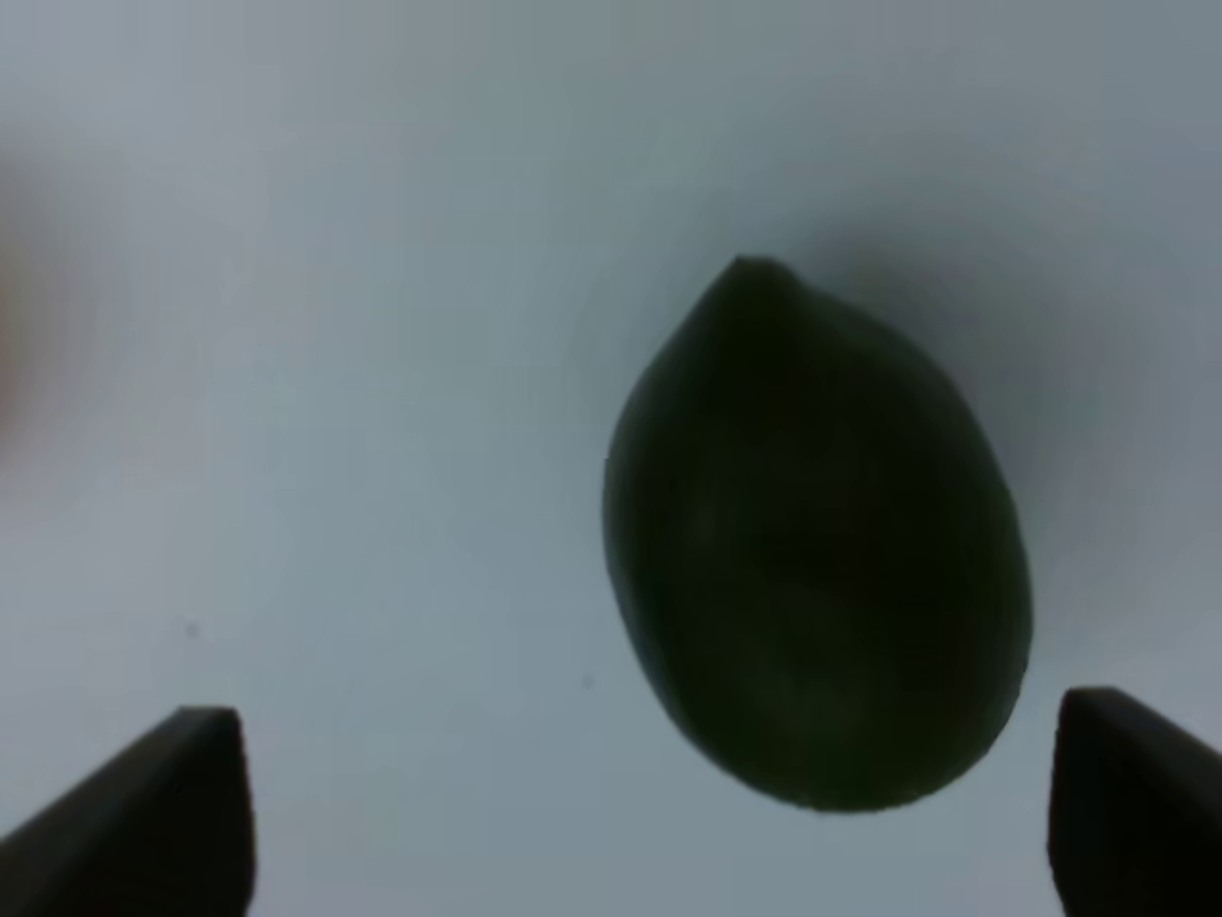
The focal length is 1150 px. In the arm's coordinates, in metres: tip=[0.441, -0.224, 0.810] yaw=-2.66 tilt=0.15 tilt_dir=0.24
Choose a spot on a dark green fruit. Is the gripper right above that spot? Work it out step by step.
Dark green fruit: pixel (816, 562)
Going straight down, the gripper lands at: (679, 599)
Gap right in the image ≈ 0.018 m
Gap up in the image ≈ 0.008 m
Image right, in the arm's axes = (cos(yaw), sin(yaw)) = (cos(-2.66), sin(-2.66)) = (-0.886, -0.463)
Image up, in the arm's axes = (-sin(yaw), cos(yaw)) = (0.463, -0.886)
Move = gap right × image right + gap up × image up = 0.018 × (-0.886, -0.463) + 0.008 × (0.463, -0.886) = (-0.012, -0.015) m
New position = tip + move = (0.441, -0.224) + (-0.012, -0.015) = (0.429, -0.239) m
Distance to move = √((-0.012)² + (-0.015)²) = 0.019 m
Lined up (within 0.02 m)? 0.019 < 0.02, so yes
